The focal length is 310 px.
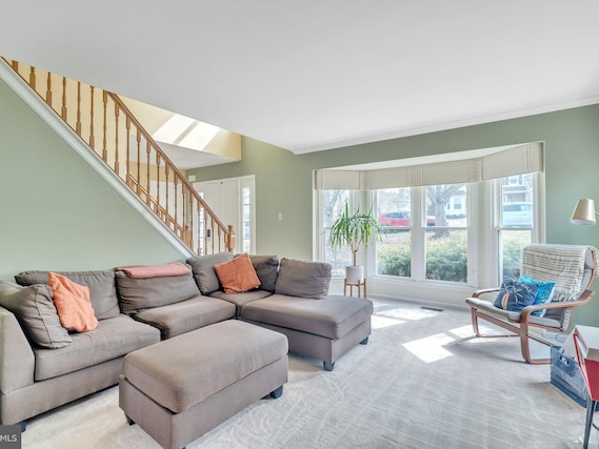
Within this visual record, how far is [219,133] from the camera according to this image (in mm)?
5526

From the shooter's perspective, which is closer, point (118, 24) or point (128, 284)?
point (118, 24)

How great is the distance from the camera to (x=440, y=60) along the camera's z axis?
2.42 m

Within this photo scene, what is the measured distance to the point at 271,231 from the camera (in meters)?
5.65

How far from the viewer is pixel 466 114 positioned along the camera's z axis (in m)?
3.66

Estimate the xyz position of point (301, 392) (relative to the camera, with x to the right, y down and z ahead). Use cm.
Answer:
(1, 122, 225)

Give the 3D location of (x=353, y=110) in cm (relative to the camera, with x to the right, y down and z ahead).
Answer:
(59, -126, 347)

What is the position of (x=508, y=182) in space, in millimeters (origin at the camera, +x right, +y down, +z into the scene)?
(2736, -553, 4195)

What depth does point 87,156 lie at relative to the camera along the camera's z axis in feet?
9.56

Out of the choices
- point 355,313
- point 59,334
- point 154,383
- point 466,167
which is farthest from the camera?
point 466,167

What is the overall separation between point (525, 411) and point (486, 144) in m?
2.92

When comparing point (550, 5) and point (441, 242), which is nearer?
point (550, 5)

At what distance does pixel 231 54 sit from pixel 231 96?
0.75m

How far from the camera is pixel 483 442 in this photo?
179 centimetres

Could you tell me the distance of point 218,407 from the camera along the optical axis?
1743 millimetres

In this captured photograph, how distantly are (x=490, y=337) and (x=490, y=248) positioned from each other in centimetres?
147

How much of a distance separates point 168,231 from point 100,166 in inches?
40.1

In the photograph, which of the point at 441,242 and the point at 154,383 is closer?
the point at 154,383

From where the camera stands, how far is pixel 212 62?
2.35 meters

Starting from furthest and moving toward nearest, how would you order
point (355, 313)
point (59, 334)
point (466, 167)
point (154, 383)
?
1. point (466, 167)
2. point (355, 313)
3. point (59, 334)
4. point (154, 383)

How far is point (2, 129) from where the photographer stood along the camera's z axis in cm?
237

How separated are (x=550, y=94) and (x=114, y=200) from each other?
4478 millimetres

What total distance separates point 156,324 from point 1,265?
127cm
